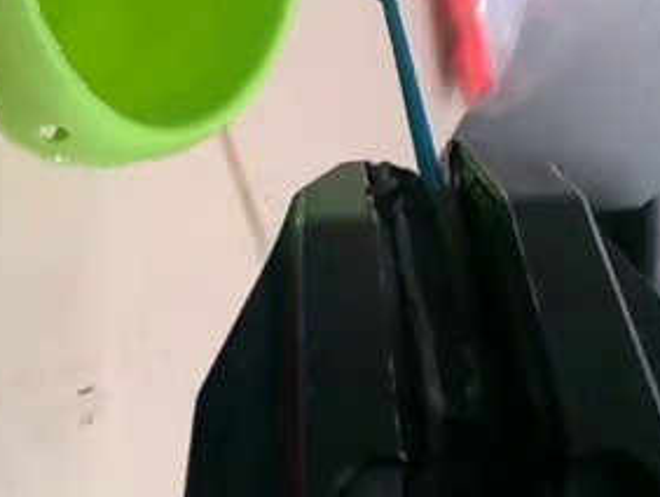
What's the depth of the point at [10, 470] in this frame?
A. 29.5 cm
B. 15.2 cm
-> A. 29.5 cm
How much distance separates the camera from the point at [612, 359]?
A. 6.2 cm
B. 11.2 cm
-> A. 6.2 cm
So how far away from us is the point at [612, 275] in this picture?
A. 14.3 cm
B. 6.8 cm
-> B. 6.8 cm
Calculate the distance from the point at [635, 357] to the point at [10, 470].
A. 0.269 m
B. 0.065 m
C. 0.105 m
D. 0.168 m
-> A. 0.269 m
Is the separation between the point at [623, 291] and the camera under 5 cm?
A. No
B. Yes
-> A. No
